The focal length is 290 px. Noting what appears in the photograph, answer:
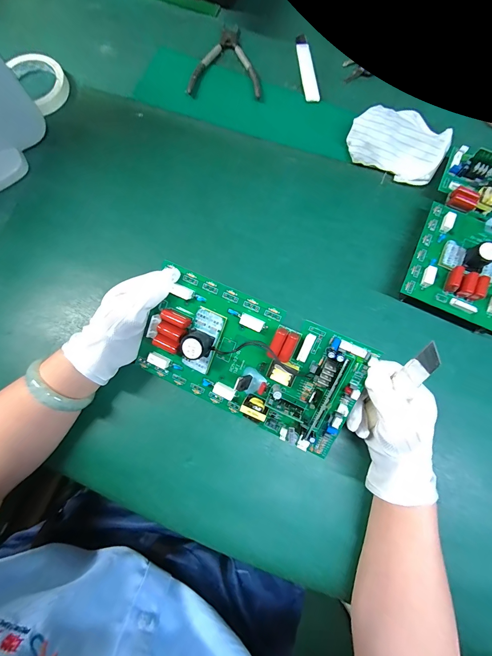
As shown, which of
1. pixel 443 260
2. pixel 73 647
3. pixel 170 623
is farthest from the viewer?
pixel 443 260

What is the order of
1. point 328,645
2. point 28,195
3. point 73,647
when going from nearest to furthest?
1. point 73,647
2. point 28,195
3. point 328,645

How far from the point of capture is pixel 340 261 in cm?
37.9

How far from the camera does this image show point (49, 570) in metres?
0.26

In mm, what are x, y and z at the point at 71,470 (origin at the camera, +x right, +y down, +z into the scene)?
(-196, 160, 322)

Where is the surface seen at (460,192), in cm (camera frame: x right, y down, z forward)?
(26.5, -16.8, 35.6)

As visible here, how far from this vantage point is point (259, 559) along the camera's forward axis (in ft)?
1.01

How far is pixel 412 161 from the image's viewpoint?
392 mm

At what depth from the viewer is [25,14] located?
44.6 cm

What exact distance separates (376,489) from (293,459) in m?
0.09

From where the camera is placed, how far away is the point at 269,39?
0.46 metres

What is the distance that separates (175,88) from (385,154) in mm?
324

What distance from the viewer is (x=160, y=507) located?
1.045 feet

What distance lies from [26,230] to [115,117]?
210 millimetres

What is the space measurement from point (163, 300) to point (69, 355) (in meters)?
0.10

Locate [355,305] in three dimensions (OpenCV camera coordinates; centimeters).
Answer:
(13.9, -2.8, 36.4)

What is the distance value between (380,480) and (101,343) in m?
0.30

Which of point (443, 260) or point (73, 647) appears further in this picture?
point (443, 260)

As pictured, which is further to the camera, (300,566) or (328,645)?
(328,645)

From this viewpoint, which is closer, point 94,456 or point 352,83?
point 94,456

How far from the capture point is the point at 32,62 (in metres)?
0.42

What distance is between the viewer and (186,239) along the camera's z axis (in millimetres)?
388

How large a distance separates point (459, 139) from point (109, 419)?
601 millimetres
